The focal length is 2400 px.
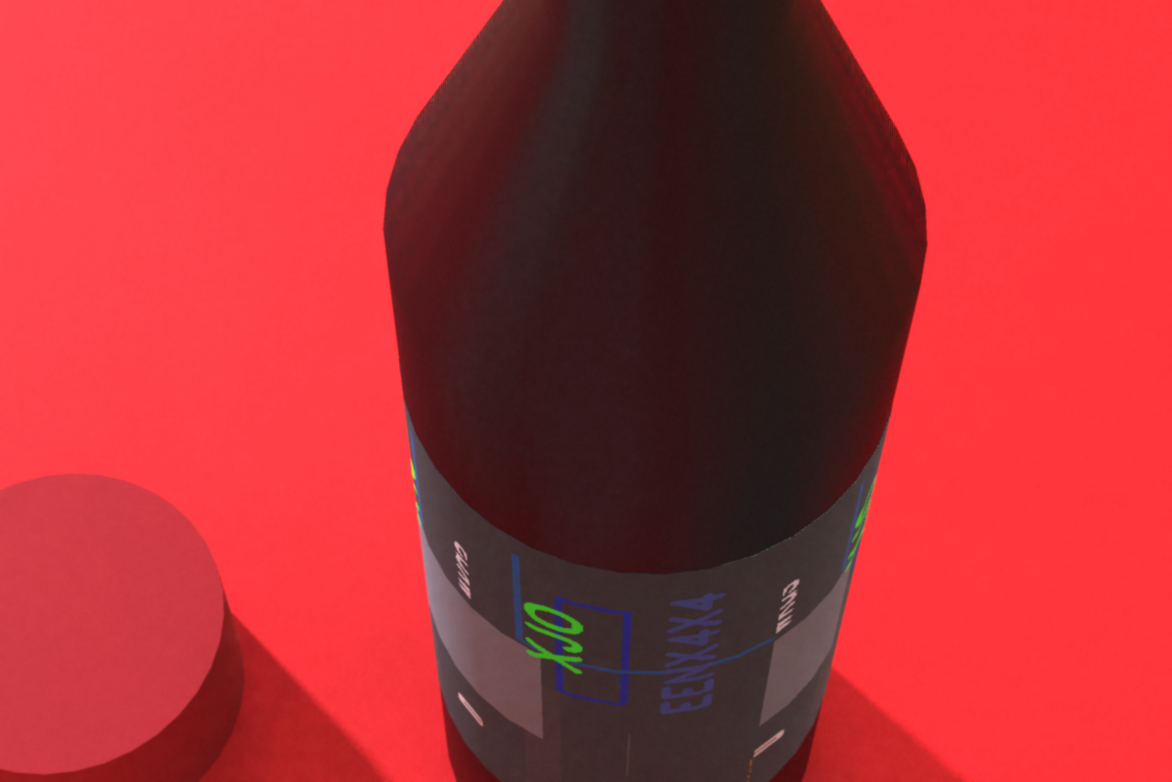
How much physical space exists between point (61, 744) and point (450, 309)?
180mm

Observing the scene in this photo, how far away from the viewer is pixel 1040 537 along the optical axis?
0.52 metres

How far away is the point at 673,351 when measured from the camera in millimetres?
306

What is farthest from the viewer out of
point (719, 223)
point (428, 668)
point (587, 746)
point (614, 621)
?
point (428, 668)

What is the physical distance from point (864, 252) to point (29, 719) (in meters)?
0.22

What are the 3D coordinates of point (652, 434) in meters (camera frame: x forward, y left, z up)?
(0.315, -0.009, -0.006)

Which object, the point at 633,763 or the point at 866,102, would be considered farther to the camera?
the point at 633,763

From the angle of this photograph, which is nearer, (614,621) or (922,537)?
(614,621)

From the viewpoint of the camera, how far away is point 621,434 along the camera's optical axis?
1.033ft

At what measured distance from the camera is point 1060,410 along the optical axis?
534 mm

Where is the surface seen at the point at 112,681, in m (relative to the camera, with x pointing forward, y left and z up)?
(0.464, 0.092, -0.056)

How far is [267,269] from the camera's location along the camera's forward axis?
551 millimetres

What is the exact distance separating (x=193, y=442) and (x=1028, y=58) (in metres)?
0.22

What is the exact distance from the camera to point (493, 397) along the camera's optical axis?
0.32m

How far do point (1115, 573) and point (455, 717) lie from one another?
15.4 cm

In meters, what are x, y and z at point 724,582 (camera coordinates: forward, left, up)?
(0.354, -0.020, -0.028)

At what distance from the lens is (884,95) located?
57.6 cm

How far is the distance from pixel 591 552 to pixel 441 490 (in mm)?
29

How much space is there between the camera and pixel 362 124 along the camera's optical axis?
0.57 metres

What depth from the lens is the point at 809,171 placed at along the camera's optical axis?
299mm

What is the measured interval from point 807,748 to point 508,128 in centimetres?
20.2

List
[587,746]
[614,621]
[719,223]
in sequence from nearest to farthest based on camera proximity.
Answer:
[719,223], [614,621], [587,746]
